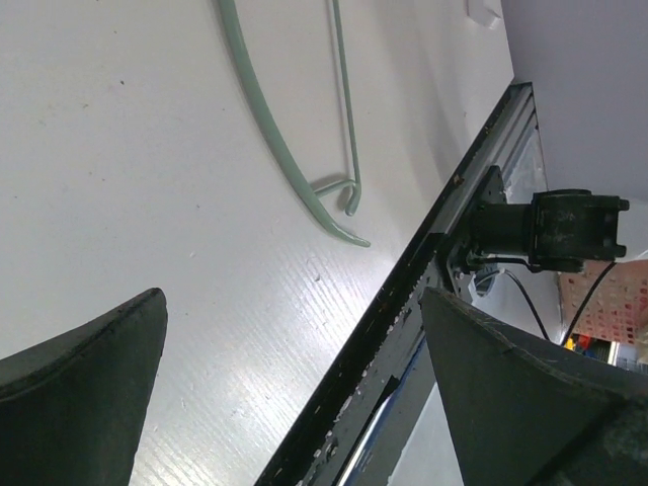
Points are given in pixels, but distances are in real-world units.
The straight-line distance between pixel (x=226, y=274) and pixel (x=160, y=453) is 11.1 centimeters.
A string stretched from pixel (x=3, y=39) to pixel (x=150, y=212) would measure 10.0 centimeters.
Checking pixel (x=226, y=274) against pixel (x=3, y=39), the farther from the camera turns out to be pixel (x=226, y=274).
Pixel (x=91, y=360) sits 9.2 centimeters from the camera.
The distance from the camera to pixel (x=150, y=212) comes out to 23.5 centimeters.
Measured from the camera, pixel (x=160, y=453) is 24.5 centimeters away.
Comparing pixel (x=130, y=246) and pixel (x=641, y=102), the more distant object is pixel (x=641, y=102).
